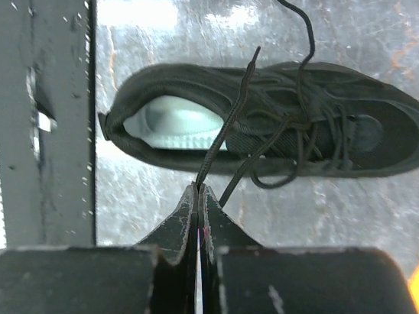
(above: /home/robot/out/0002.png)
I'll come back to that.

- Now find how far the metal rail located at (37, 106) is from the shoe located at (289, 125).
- approx. 272mm
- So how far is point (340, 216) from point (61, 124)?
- approx. 320mm
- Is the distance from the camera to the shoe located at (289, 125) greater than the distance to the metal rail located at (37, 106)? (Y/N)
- N
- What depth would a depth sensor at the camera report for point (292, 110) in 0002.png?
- approx. 219mm
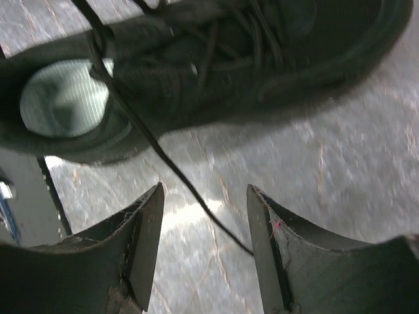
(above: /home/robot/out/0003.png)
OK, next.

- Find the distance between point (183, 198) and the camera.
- approx. 235mm
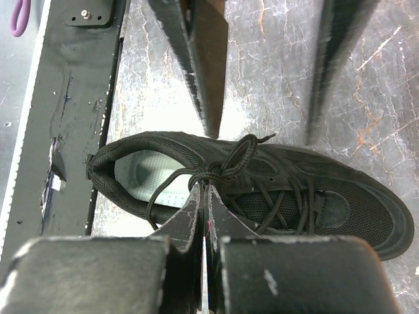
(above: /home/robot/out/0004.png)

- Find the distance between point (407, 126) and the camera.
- approx. 263mm
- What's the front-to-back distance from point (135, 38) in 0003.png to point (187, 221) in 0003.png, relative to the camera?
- approx. 110mm
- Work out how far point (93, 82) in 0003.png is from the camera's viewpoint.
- approx. 188mm
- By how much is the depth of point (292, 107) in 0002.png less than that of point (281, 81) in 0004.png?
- 74mm
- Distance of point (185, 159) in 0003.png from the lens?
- approx. 233mm
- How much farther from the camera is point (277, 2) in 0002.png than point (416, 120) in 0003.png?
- 89mm
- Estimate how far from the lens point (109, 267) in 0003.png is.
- approx. 68mm
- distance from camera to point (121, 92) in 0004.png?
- approx. 332mm
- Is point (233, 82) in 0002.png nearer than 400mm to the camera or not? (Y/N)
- Y
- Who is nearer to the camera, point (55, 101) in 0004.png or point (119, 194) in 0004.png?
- point (119, 194) in 0004.png
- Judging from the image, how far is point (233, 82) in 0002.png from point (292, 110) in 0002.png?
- approx. 48mm
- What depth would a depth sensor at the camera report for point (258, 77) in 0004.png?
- approx. 301mm
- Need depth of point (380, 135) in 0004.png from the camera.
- approx. 267mm
